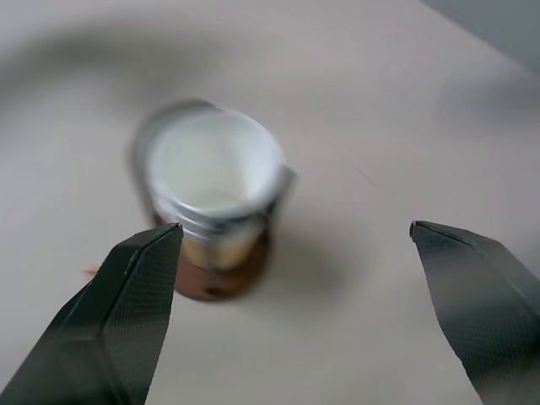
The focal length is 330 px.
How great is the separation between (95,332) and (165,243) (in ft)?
0.11

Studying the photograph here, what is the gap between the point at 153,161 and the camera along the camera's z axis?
0.19 m

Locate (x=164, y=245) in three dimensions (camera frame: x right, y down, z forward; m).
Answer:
(-0.026, 0.011, 0.086)

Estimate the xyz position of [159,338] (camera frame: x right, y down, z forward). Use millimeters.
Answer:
(-26, 33, 81)

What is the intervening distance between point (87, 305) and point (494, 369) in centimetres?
8.1

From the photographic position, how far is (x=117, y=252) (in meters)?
0.07

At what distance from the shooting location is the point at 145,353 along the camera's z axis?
72 mm

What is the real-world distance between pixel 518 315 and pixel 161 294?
0.08 metres

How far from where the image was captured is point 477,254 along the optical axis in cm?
7.3

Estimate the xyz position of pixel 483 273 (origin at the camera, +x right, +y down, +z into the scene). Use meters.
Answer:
(0.046, 0.015, 0.070)

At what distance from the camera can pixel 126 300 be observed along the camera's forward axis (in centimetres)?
6.4

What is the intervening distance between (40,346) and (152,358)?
2.6 centimetres

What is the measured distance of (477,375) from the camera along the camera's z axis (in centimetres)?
7.1

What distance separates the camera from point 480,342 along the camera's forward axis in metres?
0.07

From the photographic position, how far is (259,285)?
0.28 metres

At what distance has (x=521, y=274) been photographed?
0.07m
